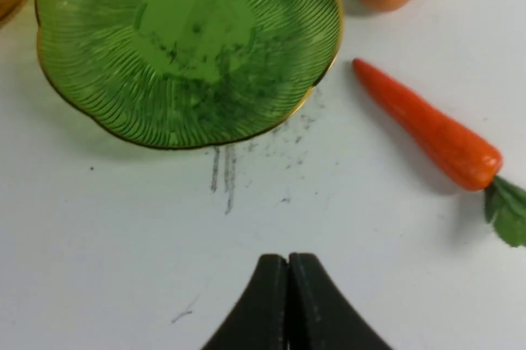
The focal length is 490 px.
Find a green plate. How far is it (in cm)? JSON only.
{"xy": [188, 42], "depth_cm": 43.2}
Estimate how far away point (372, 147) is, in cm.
40.8
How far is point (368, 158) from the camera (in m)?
0.41
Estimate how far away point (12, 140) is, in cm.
41.7
